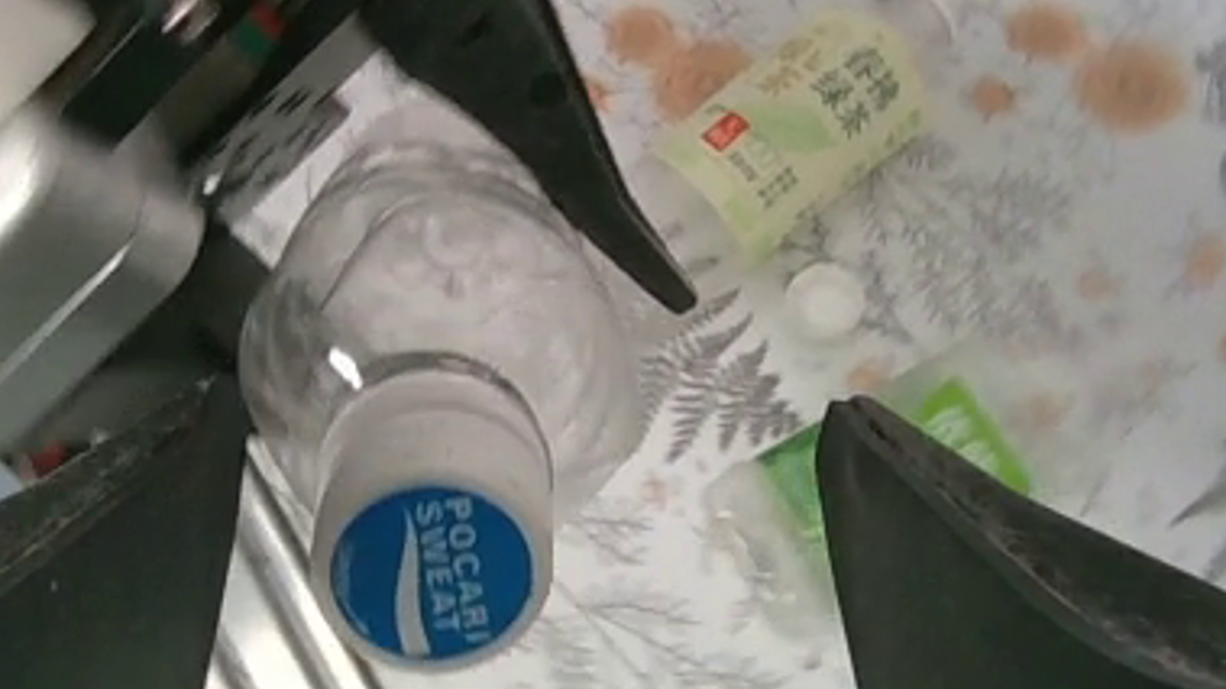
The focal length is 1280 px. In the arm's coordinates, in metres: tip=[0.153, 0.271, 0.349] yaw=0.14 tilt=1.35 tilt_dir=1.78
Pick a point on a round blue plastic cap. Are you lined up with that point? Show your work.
Round blue plastic cap: at (435, 561)
Spot straight below the gripper: (560, 455)
Gap right in the picture ≈ -0.013 m
Gap up in the picture ≈ -0.014 m
Picture right, in the arm's axes = (cos(yaw), sin(yaw)) = (cos(0.14), sin(0.14)) = (0.990, 0.140)
Picture up, in the arm's axes = (-sin(yaw), cos(yaw)) = (-0.140, 0.990)
Move = gap right × picture right + gap up × picture up = -0.013 × (0.990, 0.140) + (-0.014) × (-0.140, 0.990) = (-0.011, -0.016) m
Goal = tip + move = (0.153, 0.271) + (-0.011, -0.016) = (0.142, 0.255) m
Length of the move = √((-0.011)² + (-0.016)²) = 0.019 m
Lined up (within 0.02 m)? 0.019 < 0.02, so yes
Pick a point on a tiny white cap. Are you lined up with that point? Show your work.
Tiny white cap: at (823, 295)
Spot straight below the gripper: (560, 455)
Gap right in the picture ≈ 0.023 m
Gap up in the picture ≈ 0.164 m
Picture right, in the arm's axes = (cos(yaw), sin(yaw)) = (cos(0.14), sin(0.14)) = (0.990, 0.140)
Picture up, in the arm's axes = (-sin(yaw), cos(yaw)) = (-0.140, 0.990)
Move = gap right × picture right + gap up × picture up = 0.023 × (0.990, 0.140) + 0.164 × (-0.140, 0.990) = (0.000, 0.166) m
Goal = tip + move = (0.153, 0.271) + (0.000, 0.166) = (0.153, 0.437) m
Length of the move = √(0.000² + 0.166²) = 0.166 m
Lined up (within 0.02 m)? 0.166 ≥ 0.02, so no
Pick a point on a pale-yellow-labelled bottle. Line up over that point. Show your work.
Pale-yellow-labelled bottle: at (813, 114)
Spot straight below the gripper: (560, 455)
Gap right in the picture ≈ 0.027 m
Gap up in the picture ≈ 0.216 m
Picture right, in the arm's axes = (cos(yaw), sin(yaw)) = (cos(0.14), sin(0.14)) = (0.990, 0.140)
Picture up, in the arm's axes = (-sin(yaw), cos(yaw)) = (-0.140, 0.990)
Move = gap right × picture right + gap up × picture up = 0.027 × (0.990, 0.140) + 0.216 × (-0.140, 0.990) = (-0.004, 0.218) m
Goal = tip + move = (0.153, 0.271) + (-0.004, 0.218) = (0.149, 0.489) m
Length of the move = √((-0.004)² + 0.218²) = 0.218 m
Already lined up (within 0.02 m)? 0.218 ≥ 0.02, so no
